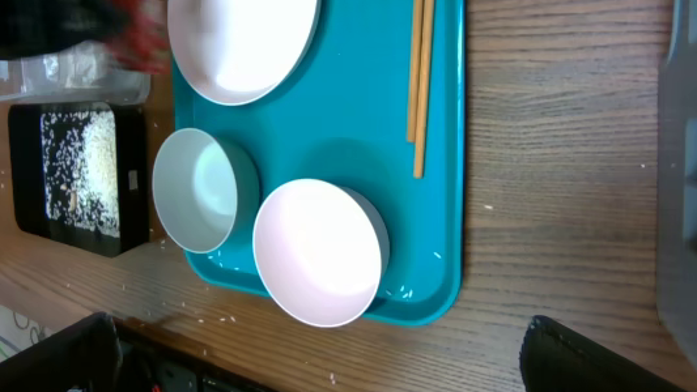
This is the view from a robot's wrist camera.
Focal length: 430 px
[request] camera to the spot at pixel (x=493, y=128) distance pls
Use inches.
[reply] 12.2 in
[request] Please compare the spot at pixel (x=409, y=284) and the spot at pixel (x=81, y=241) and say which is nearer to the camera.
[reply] the spot at pixel (x=409, y=284)
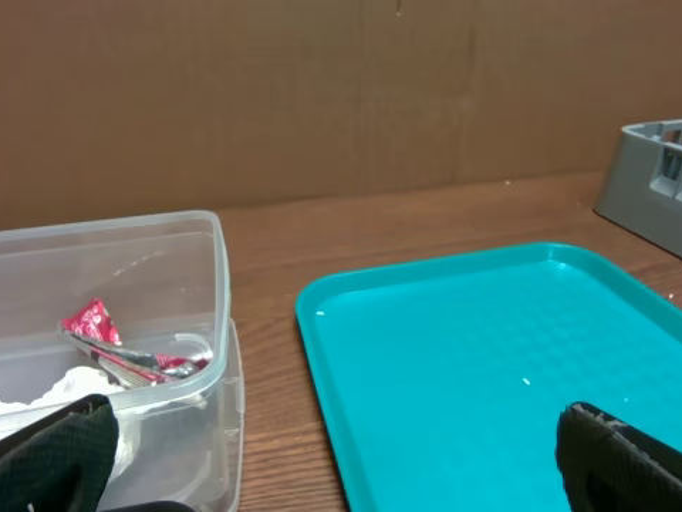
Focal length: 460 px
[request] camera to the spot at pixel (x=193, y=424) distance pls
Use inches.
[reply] 8.0 in
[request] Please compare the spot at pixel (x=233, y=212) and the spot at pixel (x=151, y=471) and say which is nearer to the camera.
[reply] the spot at pixel (x=151, y=471)
